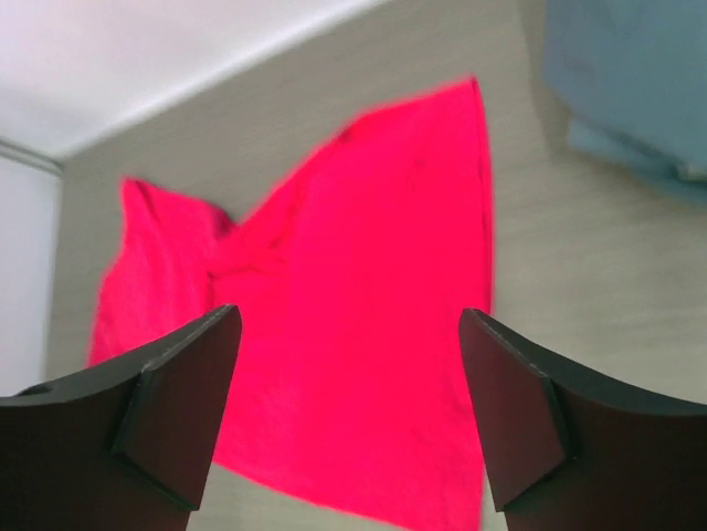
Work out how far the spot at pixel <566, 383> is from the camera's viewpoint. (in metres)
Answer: 0.083 metres
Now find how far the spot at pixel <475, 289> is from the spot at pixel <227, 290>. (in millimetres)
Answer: 314 millimetres
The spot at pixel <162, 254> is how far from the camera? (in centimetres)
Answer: 61.8 centimetres
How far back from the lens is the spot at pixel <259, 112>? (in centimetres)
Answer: 58.5 centimetres
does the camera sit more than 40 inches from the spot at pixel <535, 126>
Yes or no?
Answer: No
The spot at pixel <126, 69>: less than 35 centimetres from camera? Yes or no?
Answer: No
